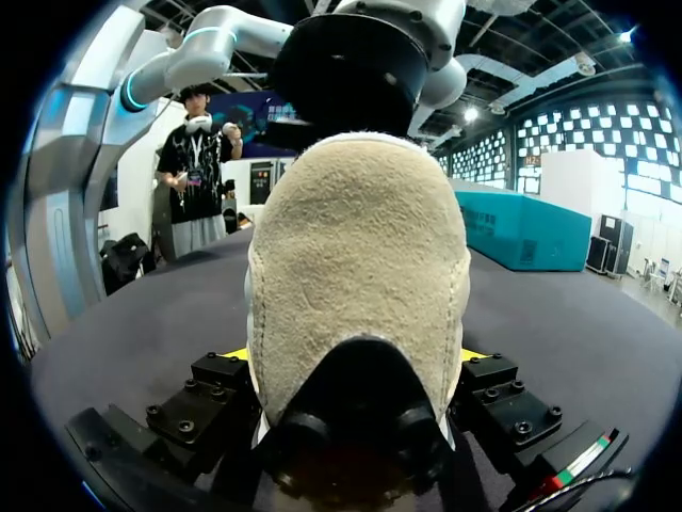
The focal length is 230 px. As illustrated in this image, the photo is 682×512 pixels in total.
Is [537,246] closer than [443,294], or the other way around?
[443,294]

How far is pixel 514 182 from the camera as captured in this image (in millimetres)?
4905

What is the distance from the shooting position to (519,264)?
342 mm

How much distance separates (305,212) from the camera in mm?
61

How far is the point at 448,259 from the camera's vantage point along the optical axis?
0.209ft

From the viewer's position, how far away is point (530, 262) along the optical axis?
34.0 centimetres

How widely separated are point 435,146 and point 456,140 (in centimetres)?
83.5

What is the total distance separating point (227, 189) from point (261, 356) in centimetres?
386.1

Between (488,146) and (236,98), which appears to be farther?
(488,146)

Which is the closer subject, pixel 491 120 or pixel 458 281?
pixel 458 281

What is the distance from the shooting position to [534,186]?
4253 mm

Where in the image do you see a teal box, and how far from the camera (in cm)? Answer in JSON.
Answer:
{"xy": [523, 229], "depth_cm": 32.2}

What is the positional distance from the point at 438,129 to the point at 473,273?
7.555 meters

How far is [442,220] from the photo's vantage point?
63mm

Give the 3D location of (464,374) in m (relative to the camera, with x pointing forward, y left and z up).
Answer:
(0.072, -0.042, -0.044)

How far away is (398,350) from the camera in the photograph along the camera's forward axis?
0.180 ft

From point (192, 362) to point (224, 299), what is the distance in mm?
104

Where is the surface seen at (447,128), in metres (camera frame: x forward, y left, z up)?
(5.901, -2.953, 4.330)
